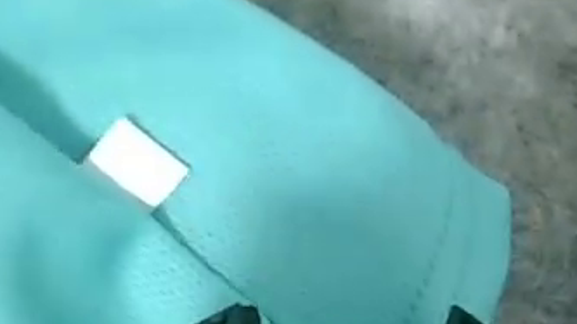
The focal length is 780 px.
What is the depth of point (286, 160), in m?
0.127
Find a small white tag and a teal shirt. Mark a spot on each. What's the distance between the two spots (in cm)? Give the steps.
Small white tag: at (137, 163), depth ≈ 12.4 cm
Teal shirt: at (6, 305), depth ≈ 12.0 cm
Difference in the image plane ≈ 2.9 cm
Depth difference = 12.4 - 12.0 = 0.4 cm
Total distance = √(difference in the image plane² + depth difference²) = √(2.9² + 0.4²) = 2.9 cm
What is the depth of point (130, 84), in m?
0.124
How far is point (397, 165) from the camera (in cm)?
13.0
